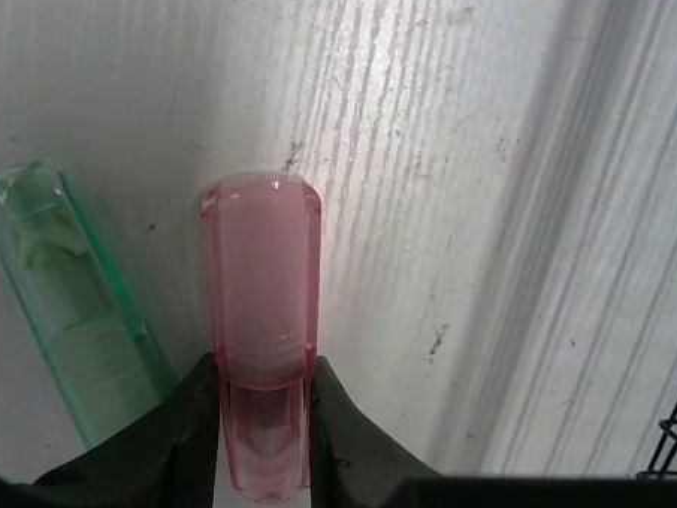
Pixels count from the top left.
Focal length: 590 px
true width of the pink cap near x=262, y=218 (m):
0.025
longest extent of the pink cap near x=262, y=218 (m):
0.084
